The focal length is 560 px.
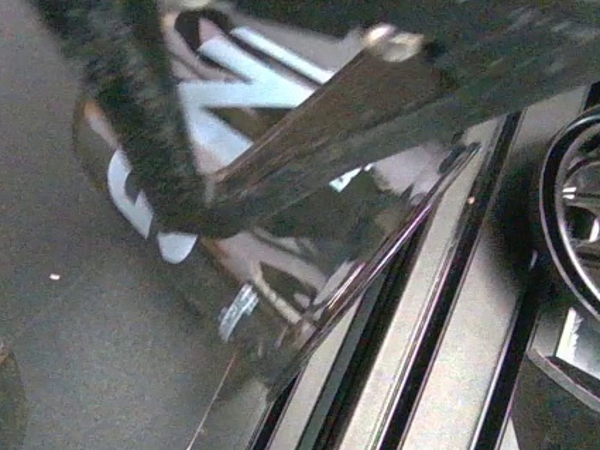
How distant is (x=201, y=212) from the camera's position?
98 mm

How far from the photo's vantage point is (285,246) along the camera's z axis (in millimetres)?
125

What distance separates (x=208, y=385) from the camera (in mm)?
178

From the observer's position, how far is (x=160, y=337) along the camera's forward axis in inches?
7.07

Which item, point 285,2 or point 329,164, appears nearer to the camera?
point 285,2

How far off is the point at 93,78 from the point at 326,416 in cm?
14.8

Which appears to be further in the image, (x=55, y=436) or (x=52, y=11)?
(x=55, y=436)

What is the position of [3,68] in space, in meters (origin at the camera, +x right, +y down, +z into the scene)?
(-0.109, -0.058, 0.195)

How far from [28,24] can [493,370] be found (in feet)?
0.690

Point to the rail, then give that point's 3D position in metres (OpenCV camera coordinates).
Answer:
(420,390), at (0.039, 0.054, 0.188)

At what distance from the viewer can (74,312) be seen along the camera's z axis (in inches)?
6.95

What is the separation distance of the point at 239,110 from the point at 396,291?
0.099 metres

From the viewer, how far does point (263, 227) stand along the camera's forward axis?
0.409 ft

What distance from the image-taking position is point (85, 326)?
0.176 meters

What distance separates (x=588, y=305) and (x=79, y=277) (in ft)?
0.533

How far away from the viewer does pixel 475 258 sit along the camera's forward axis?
8.07 inches

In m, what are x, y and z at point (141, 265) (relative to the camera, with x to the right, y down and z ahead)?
(-0.053, 0.014, 0.185)

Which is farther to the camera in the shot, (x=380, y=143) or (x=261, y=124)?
(x=261, y=124)
